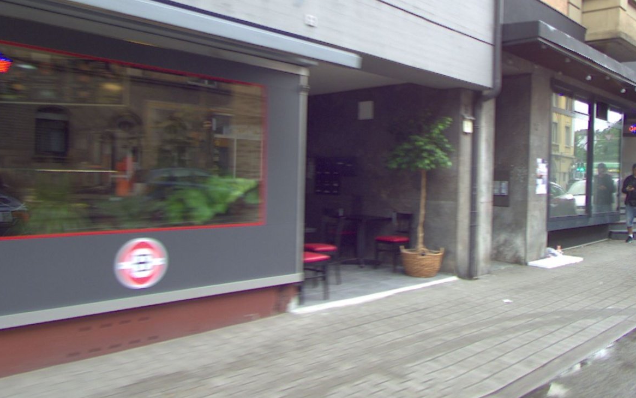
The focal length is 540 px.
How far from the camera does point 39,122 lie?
9.75 meters

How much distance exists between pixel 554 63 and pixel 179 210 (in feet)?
24.7

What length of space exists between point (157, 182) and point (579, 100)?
8.82 meters

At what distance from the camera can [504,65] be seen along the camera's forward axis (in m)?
8.94

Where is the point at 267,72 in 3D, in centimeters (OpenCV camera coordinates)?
(-49, -116, 512)

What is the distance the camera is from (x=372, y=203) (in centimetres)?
904

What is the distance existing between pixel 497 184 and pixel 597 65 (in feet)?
8.59

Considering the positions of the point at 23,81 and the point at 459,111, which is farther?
the point at 459,111

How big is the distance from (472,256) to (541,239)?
7.44ft

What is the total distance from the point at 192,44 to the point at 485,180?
512 cm

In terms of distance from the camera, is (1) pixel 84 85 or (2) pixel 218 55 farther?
(1) pixel 84 85

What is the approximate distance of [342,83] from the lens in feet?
29.5

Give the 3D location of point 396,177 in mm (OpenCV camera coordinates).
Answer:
(1260, -330, 8649)

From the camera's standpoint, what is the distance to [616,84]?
1141 cm

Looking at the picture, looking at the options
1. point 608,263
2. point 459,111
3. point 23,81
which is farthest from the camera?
point 608,263

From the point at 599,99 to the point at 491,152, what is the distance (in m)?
4.73

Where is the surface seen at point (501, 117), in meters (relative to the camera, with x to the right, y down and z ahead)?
(3.25, -1.40, 9.60)

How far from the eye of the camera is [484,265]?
322 inches

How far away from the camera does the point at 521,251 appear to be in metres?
9.40

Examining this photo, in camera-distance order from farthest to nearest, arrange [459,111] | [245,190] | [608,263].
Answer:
1. [608,263]
2. [459,111]
3. [245,190]

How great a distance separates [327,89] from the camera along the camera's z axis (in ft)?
31.3

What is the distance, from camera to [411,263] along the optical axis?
775cm
